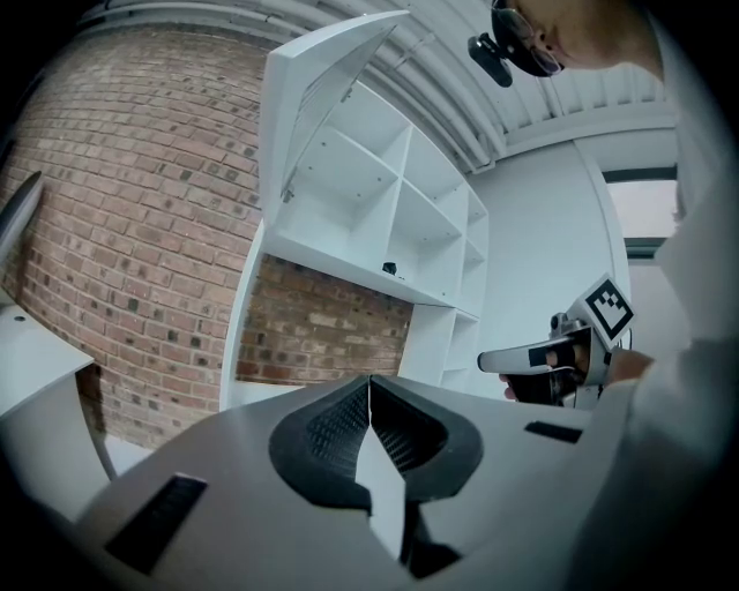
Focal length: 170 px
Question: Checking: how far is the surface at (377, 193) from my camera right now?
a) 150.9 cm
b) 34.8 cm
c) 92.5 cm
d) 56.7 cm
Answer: d) 56.7 cm

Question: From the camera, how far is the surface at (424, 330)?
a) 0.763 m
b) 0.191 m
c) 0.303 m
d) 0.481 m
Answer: a) 0.763 m

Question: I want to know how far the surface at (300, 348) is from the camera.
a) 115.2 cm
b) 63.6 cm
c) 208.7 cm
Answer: b) 63.6 cm

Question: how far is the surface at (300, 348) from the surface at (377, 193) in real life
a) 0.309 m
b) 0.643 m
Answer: b) 0.643 m

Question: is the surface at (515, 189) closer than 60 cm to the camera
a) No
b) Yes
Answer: a) No

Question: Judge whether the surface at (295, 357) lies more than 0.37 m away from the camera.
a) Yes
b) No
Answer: a) Yes

